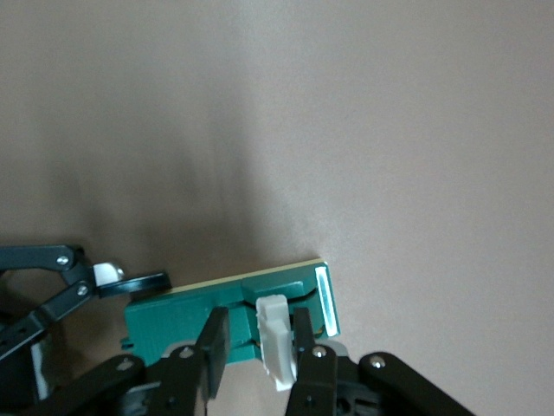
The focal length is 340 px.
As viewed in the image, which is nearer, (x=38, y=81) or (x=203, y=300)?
(x=203, y=300)

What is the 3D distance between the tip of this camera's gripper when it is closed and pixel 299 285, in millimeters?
31

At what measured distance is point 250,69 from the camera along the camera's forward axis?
22.3 cm

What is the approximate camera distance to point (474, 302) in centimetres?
23.3

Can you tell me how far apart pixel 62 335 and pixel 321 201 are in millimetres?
186

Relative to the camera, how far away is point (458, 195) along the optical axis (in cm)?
23.3

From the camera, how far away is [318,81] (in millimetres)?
227

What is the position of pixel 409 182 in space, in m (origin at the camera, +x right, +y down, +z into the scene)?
(0.090, -0.019, 0.231)

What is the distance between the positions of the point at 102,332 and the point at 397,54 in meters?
0.271

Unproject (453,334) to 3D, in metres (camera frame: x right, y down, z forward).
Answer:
(0.121, 0.087, 0.231)

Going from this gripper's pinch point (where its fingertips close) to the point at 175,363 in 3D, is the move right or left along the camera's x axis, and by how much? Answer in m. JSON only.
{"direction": "left", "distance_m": 0.024}

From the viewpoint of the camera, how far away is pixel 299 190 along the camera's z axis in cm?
22.4

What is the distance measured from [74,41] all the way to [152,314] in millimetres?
180

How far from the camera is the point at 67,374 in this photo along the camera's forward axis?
0.209 meters

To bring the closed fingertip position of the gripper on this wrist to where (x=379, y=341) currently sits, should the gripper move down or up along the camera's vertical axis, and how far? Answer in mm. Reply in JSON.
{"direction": "down", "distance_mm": 30}

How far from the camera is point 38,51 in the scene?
0.212 metres

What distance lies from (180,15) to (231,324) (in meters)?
0.199

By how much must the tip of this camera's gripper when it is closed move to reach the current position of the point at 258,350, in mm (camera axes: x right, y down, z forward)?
(-1, 19, 23)

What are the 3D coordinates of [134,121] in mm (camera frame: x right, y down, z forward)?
(-94, -57, 216)

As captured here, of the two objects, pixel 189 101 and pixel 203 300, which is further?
pixel 189 101

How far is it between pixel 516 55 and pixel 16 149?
1.136 ft

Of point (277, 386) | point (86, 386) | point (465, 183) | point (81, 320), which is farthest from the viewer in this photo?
point (465, 183)

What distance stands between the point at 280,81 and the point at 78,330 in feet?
0.681

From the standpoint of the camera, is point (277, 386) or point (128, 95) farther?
point (128, 95)

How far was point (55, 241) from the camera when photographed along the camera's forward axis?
0.210 m

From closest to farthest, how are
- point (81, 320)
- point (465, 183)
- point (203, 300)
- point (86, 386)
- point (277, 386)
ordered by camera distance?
point (86, 386), point (277, 386), point (203, 300), point (81, 320), point (465, 183)

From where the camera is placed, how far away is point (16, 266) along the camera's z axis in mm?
170
